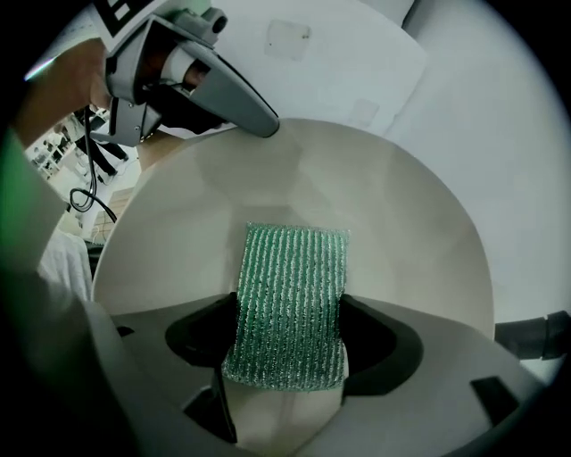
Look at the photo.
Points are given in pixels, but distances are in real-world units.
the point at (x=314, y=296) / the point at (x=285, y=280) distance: 2.1 centimetres
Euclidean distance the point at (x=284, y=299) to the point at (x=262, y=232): 4.8 centimetres
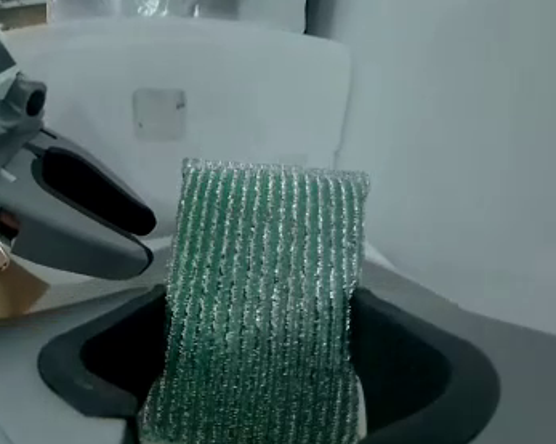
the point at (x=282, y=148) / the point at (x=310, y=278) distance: 26.3 centimetres
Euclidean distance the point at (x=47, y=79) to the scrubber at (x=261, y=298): 28.7 centimetres
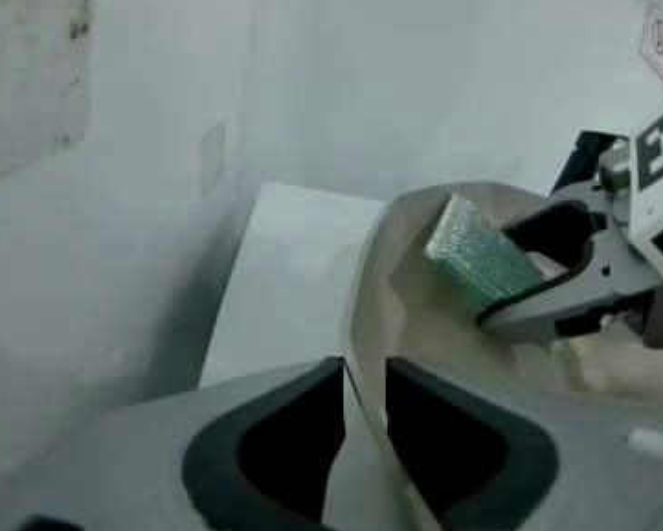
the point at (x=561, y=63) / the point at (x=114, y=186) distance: 48.9 centimetres
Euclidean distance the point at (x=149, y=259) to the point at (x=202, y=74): 14.4 centimetres
